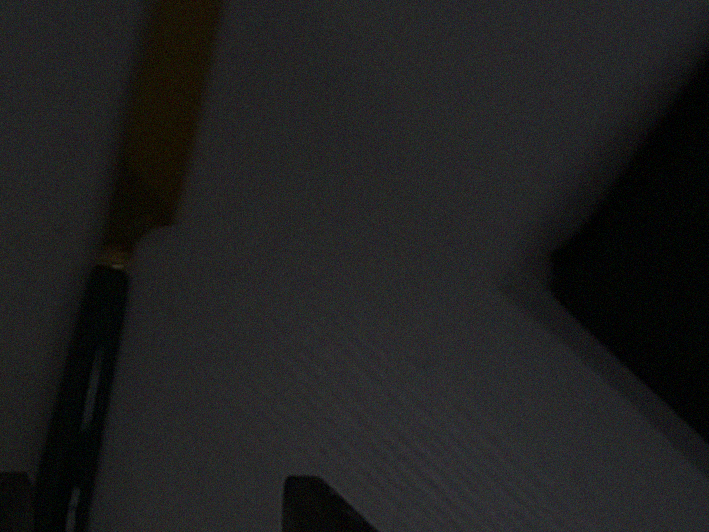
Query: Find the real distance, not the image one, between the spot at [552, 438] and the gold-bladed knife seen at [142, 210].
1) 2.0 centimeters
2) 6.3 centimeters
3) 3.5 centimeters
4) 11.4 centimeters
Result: 4)
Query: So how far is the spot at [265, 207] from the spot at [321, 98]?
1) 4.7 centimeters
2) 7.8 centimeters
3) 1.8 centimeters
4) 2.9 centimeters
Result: 4)
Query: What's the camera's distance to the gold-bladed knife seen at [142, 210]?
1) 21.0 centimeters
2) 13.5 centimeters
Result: 1)
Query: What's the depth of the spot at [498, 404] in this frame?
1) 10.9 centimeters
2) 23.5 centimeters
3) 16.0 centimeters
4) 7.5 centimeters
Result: 2)
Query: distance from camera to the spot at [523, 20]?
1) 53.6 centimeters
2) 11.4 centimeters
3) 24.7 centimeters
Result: 3)
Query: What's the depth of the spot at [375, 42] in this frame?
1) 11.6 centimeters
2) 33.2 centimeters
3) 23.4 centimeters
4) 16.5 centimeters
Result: 3)
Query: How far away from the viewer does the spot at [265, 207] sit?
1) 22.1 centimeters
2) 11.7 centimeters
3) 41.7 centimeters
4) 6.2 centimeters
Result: 1)
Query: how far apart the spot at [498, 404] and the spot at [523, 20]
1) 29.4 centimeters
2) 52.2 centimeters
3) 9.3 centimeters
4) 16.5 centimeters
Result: 3)
